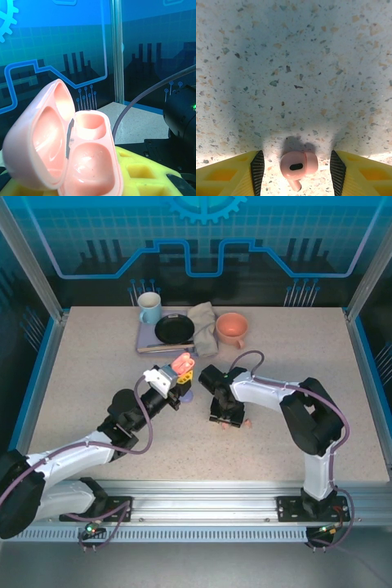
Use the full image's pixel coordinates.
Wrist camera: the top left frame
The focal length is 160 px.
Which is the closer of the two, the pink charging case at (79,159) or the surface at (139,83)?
pink charging case at (79,159)
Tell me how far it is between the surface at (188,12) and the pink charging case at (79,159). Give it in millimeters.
711
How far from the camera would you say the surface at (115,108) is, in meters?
0.816
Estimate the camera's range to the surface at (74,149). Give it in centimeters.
6.5
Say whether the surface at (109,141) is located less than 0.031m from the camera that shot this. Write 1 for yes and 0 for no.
0
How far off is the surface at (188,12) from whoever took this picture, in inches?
23.3
